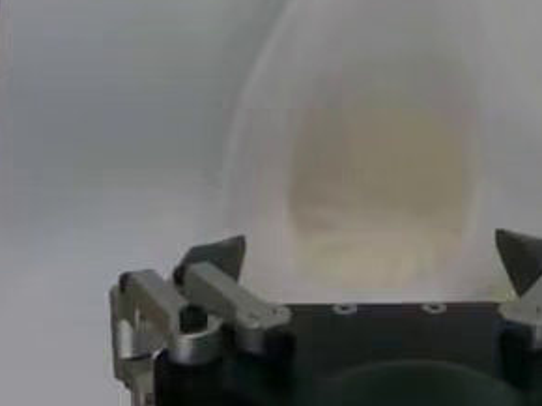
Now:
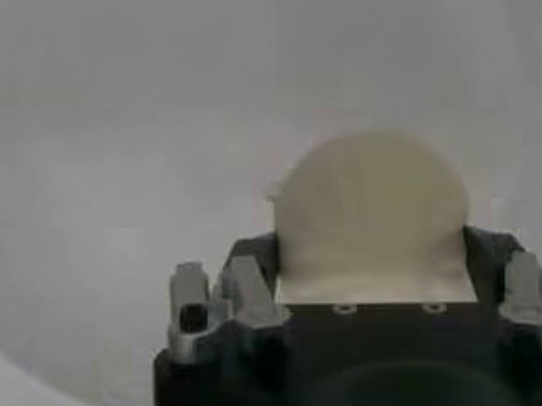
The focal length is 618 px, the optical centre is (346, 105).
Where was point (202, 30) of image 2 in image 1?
[531, 115]
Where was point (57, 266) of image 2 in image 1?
hidden
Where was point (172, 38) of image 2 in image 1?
[501, 119]
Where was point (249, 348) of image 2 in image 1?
on the gripper
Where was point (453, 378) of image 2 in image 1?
on the gripper
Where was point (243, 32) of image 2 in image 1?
out of view
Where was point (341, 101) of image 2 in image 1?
out of view
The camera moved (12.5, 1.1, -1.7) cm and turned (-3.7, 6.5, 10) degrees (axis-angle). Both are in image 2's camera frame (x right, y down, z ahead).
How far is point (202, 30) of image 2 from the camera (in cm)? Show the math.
Match in image 1: (531, 115)
Lens distortion: small
Without the rotation = (531, 115) rotated by (3.7, -6.5, -10) degrees = (453, 50)
Shift in x = 453 - 202 = 251 px
Pixels from centre = 453 - 346 = 107 px
Depth = (focal length * move right - pixels from centre * move ahead) / shift = (618 * 12.5 - 107 * (-1.7)) / 251 = (7725 - (-181.9)) / 251 = 7906.9 / 251 = 31.5 cm
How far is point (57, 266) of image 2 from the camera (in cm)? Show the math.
Match in image 1: hidden, so can't triangulate
Estimated depth: about 29.6 cm
